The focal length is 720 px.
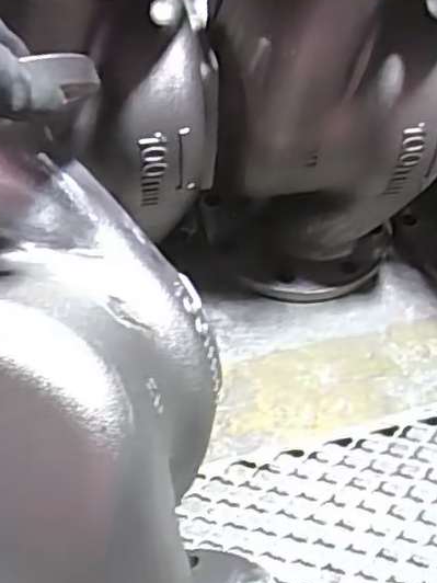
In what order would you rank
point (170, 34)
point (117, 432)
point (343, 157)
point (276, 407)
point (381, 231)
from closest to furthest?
point (117, 432) → point (170, 34) → point (343, 157) → point (276, 407) → point (381, 231)

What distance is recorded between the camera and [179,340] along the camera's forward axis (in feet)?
1.392

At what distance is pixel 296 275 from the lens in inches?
29.44

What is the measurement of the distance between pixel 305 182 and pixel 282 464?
0.245 metres

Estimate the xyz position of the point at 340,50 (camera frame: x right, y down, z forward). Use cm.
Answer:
(9.9, -19.5, 57.8)

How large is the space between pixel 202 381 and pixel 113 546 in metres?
0.119

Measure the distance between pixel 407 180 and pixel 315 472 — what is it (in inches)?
10.36

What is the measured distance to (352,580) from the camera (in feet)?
1.934

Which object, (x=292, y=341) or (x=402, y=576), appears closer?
(x=402, y=576)

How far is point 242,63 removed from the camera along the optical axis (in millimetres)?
576

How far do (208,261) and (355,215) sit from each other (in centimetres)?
16.4

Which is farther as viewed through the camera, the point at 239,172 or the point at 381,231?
the point at 381,231

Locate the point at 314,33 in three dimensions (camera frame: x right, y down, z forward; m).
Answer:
(0.078, -0.207, 0.568)

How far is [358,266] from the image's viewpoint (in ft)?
2.518

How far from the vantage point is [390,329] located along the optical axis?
0.734 m

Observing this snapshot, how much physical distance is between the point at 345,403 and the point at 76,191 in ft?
1.217

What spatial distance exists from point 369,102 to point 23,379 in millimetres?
380

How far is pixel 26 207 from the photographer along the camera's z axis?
0.395 metres

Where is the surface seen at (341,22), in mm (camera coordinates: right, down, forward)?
(97, -212, 560)

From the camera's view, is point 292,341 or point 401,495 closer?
point 401,495

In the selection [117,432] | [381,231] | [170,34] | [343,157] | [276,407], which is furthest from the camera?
[381,231]

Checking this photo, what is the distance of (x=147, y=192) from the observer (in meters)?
0.606

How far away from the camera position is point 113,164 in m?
0.574
